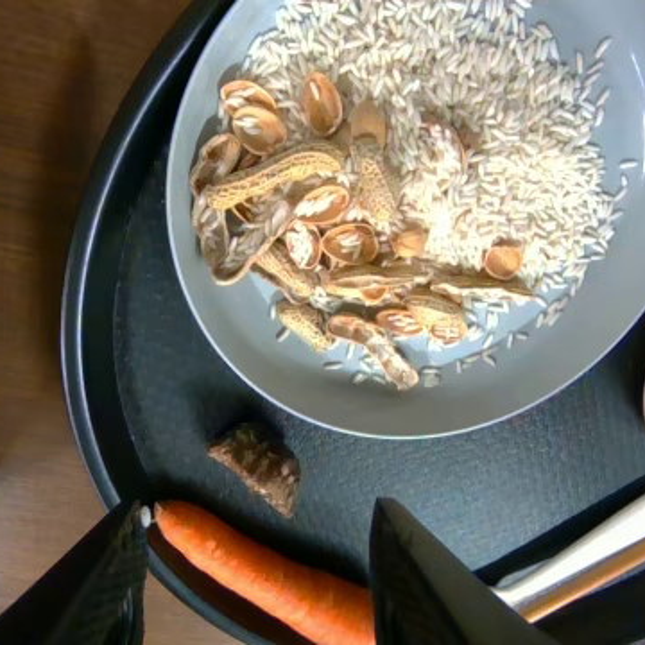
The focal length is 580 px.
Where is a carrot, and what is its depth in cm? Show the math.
Position in the image: (319, 602)
Edges: (251, 603), (275, 553)
Size in the image = sqrt((275 - 251)**2 + (603 - 553)**2) = 55 px
Actual size ~ 2.4 cm
Distance from the camera = focal length * actual size / size in the image = 580 * 2.4 / 55 = 25.3 cm
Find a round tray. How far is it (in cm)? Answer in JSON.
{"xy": [509, 486], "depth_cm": 27.3}
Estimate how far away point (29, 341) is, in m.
0.231
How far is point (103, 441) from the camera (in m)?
0.229
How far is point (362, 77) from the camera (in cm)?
18.9
